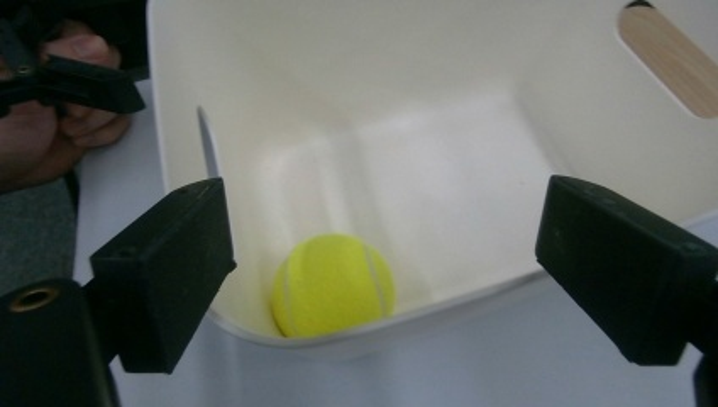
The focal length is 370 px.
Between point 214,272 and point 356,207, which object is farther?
point 356,207

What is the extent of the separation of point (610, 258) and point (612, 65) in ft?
0.765

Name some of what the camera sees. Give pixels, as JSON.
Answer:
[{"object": "yellow tennis ball", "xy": [334, 285]}]

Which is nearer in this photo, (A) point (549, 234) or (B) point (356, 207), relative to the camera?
(A) point (549, 234)

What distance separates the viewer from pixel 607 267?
0.077m

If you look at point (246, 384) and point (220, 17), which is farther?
point (246, 384)

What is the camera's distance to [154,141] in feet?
1.004

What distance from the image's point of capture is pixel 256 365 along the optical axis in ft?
0.737

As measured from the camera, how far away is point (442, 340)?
232 mm

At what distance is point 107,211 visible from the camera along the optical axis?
0.276 metres

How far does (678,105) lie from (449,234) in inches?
6.05

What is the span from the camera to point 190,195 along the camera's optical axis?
0.283 ft

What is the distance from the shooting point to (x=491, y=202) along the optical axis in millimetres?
270

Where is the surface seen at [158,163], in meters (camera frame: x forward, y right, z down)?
(0.296, -0.162, -0.032)

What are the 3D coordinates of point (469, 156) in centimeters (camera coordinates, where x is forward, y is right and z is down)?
(28.8, 8.7, -3.6)

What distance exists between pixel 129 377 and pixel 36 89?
168mm

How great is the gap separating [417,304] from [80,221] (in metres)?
0.253

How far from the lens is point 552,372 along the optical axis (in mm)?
223
